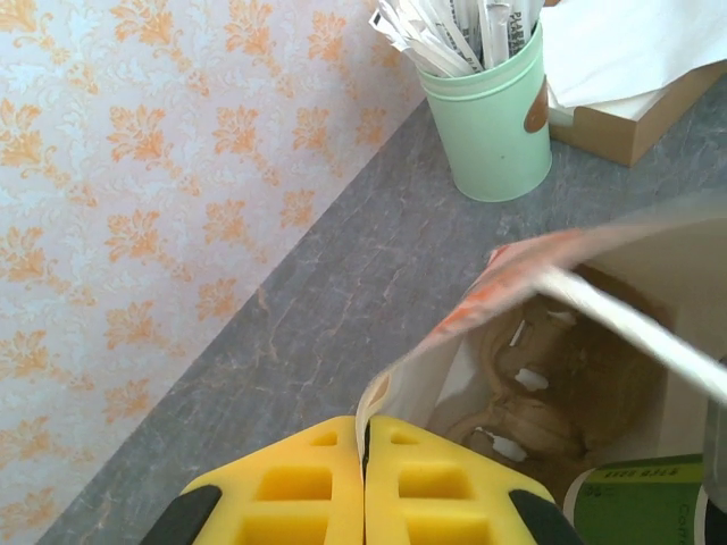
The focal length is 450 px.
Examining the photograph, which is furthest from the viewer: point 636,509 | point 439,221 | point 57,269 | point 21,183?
point 439,221

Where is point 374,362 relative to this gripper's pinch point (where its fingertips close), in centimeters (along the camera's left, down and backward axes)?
(-1.4, 5.1, -33.8)

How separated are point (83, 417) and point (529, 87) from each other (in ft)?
1.749

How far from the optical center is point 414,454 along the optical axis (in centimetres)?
7.4

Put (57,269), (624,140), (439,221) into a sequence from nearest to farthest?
1. (57,269)
2. (624,140)
3. (439,221)

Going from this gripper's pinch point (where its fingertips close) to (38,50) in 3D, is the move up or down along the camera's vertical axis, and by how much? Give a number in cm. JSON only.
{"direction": "up", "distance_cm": 19.5}

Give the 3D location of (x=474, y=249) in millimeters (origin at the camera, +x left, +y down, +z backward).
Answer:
(-118, -25, -455)

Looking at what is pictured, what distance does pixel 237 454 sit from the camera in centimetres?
43.6

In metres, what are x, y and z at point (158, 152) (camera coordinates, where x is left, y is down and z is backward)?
(0.182, -0.110, -0.405)

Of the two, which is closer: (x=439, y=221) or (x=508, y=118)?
(x=508, y=118)

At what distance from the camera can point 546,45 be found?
1.653 feet

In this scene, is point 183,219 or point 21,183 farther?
point 183,219

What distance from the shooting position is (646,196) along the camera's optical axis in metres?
0.411

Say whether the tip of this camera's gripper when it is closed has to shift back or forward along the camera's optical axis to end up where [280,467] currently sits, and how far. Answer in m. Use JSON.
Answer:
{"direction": "back", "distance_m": 0.022}

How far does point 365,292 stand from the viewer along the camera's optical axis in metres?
0.480

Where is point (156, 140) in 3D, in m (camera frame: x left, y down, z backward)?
(0.181, -0.120, -0.399)

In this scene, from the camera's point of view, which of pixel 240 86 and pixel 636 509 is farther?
pixel 240 86

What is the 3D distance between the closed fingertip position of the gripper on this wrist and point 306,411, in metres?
0.357

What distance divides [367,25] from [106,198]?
338 millimetres

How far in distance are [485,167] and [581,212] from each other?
0.332 feet

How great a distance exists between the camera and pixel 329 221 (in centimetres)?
55.9

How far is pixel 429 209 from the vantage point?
0.506m

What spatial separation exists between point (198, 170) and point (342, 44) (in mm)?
214

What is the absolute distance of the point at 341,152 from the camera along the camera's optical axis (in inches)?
21.80

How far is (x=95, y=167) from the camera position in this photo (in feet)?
1.229

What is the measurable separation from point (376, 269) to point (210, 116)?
0.227 metres

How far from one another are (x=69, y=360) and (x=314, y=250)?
276 mm
